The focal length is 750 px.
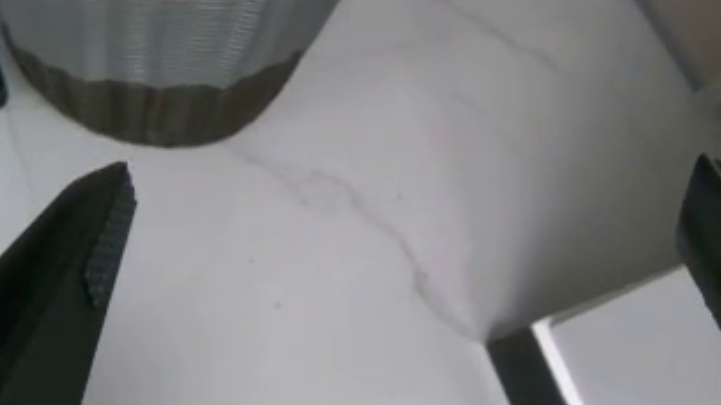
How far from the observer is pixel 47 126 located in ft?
2.504

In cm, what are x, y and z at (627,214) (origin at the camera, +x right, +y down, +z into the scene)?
(36.8, 1.7, 104.3)

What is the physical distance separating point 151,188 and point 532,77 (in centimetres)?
56.4

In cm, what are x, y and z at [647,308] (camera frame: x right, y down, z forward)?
(25.0, 9.4, 65.9)

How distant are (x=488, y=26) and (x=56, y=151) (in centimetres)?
61.0

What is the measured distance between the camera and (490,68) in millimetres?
1036

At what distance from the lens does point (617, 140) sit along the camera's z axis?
1.090m

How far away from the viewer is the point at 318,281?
821mm

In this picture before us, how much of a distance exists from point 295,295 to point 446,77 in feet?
1.236

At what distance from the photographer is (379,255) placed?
2.829 feet

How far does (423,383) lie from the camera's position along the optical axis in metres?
0.829

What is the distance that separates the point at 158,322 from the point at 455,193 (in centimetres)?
39.6

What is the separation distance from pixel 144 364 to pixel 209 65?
0.975ft

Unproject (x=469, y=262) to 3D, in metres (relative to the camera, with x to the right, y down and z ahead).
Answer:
(0.129, 0.073, 0.908)

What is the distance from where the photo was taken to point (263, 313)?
78.3 cm

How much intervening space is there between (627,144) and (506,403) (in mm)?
449

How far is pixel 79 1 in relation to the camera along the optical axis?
0.511 meters

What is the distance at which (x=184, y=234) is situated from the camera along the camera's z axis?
2.559ft
